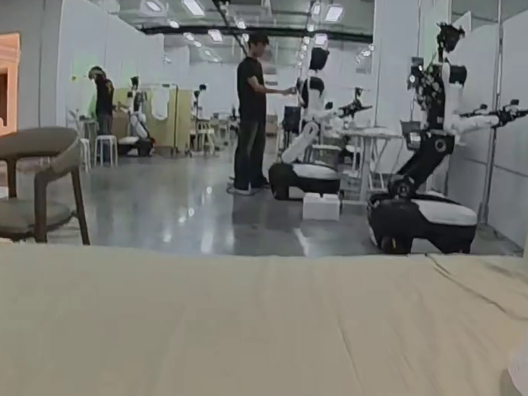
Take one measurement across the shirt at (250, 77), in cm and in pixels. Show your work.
True span: about 66.1 cm
Edge pixels: (249, 55), (253, 119)
Span in the image = sqrt((253 - 249)^2 + (119 - 55)^2) = 64 px
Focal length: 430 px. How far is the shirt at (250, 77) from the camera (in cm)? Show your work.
Depth = focal length * true span / span in the image = 430 * 66.1 / 64 = 444.1 cm
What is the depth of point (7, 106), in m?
6.334
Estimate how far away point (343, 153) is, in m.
4.618
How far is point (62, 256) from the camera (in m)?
0.954
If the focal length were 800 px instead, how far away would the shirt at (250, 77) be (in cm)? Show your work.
Depth = focal length * true span / span in the image = 800 * 66.1 / 64 = 826.2 cm
